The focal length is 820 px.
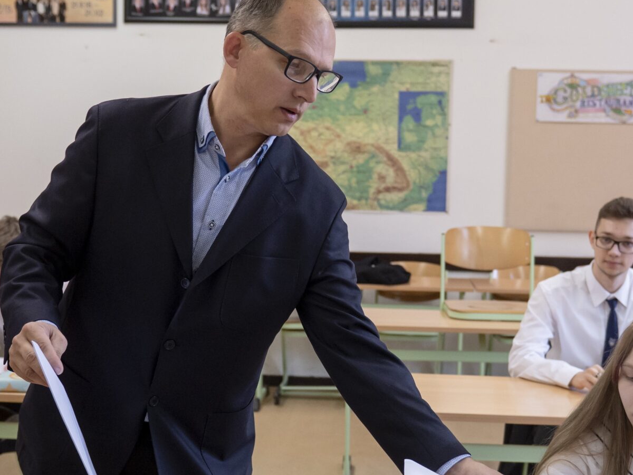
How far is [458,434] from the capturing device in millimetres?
4145

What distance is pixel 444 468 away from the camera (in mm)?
1300

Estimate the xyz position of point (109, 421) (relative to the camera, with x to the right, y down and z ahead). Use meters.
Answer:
(-0.34, 0.31, 1.37)

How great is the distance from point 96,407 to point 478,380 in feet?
5.26

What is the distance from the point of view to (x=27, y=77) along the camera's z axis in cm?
547

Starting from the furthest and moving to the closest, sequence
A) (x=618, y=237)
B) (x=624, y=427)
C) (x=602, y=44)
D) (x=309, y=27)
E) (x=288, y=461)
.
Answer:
(x=602, y=44)
(x=288, y=461)
(x=618, y=237)
(x=624, y=427)
(x=309, y=27)

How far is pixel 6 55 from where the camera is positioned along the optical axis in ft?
17.9

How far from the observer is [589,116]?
17.1 ft

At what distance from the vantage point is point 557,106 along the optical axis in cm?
523

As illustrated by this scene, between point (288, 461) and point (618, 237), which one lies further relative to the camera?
point (288, 461)

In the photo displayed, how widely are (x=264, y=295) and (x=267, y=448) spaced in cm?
296

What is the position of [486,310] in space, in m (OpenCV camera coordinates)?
(0.78, 0.34, 3.77)

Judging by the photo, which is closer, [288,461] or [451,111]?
[288,461]

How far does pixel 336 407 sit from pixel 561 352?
228 centimetres

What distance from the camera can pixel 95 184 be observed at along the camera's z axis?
1.41 metres

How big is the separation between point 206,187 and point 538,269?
12.0 ft

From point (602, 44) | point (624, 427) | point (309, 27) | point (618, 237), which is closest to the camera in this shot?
point (309, 27)

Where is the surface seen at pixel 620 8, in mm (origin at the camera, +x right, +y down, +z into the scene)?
(1913, -1437, 5199)

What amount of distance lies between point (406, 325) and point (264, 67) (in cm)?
237

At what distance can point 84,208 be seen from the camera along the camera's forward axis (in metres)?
1.40

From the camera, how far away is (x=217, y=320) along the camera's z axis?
1370mm

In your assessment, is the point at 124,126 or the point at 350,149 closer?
the point at 124,126

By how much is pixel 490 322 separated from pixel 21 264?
2.65 metres
